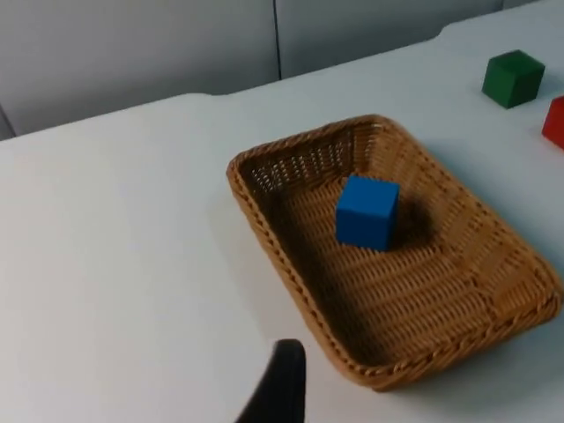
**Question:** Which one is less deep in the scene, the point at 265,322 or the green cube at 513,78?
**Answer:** point at 265,322

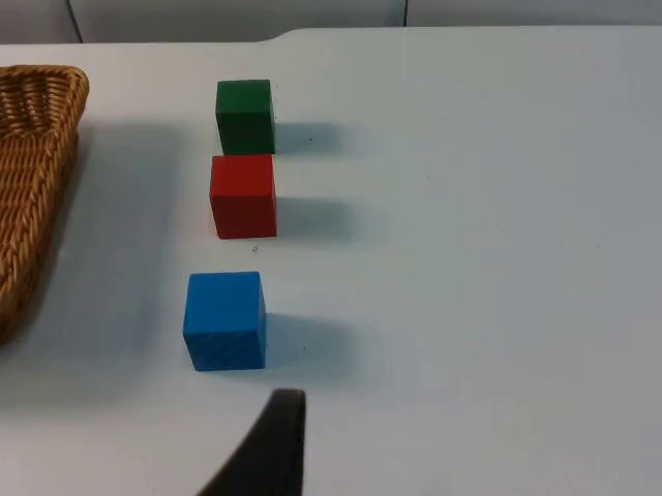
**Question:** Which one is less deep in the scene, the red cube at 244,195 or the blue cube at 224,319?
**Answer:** blue cube

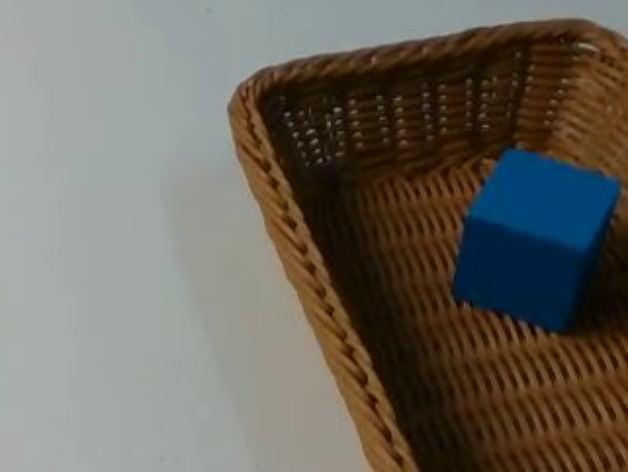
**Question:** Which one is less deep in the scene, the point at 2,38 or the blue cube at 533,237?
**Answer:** blue cube at 533,237

